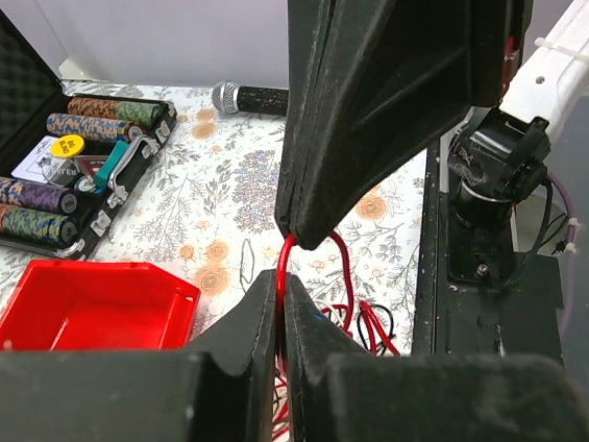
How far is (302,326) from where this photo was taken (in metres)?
0.093

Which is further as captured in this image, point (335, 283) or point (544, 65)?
point (335, 283)

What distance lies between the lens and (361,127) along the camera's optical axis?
0.406ft

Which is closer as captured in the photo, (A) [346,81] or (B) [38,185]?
(A) [346,81]

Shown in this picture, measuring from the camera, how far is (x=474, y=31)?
0.130m

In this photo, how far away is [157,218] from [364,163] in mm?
469

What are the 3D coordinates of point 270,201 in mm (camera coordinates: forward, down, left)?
(551, -26, 32)

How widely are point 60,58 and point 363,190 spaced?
3.004 ft

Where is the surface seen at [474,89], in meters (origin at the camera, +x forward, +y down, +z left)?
(0.144, -0.046, -0.062)

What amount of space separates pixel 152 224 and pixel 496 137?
42.1 cm

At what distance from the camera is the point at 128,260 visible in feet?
1.690

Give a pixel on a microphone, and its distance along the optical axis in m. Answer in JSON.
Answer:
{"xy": [252, 98], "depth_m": 0.641}

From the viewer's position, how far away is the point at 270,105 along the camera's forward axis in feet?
2.089

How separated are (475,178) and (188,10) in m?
0.533

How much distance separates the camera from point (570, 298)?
1.407 feet

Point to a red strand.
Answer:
(285, 252)

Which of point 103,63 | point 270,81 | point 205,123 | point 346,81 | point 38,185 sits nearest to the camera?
point 346,81

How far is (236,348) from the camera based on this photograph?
0.079 m

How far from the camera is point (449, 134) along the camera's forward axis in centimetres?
58.8
